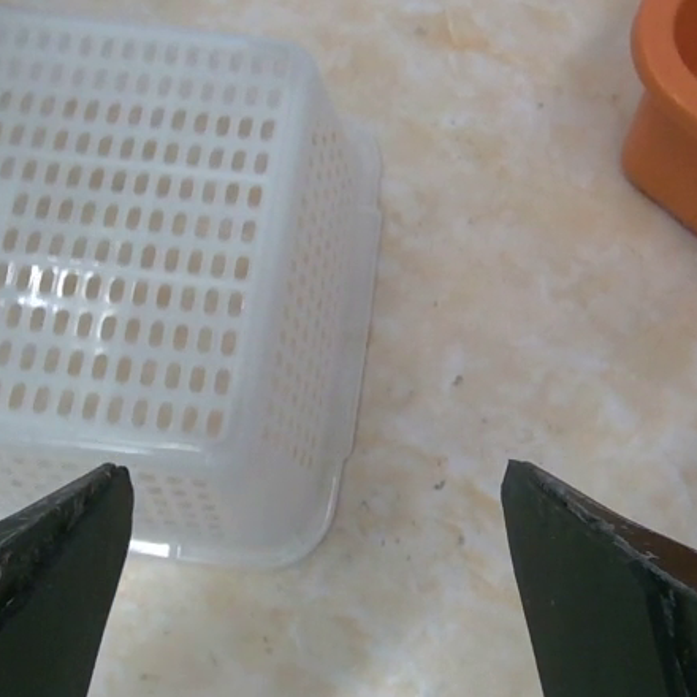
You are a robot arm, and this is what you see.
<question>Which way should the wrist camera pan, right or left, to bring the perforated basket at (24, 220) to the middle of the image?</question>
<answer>left</answer>
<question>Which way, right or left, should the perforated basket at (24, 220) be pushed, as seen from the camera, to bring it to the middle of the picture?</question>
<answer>right</answer>
